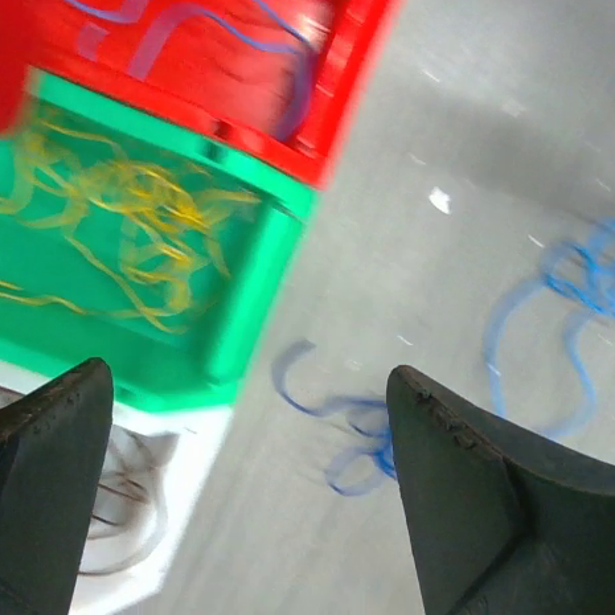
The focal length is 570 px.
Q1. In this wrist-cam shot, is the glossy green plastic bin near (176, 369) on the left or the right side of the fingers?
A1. Left.

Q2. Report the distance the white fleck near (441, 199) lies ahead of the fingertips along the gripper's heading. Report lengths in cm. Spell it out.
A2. Seventeen centimetres.

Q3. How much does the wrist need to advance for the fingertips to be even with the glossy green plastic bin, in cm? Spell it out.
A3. Eight centimetres.

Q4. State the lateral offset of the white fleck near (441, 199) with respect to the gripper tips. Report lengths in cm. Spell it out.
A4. Right by eleven centimetres.

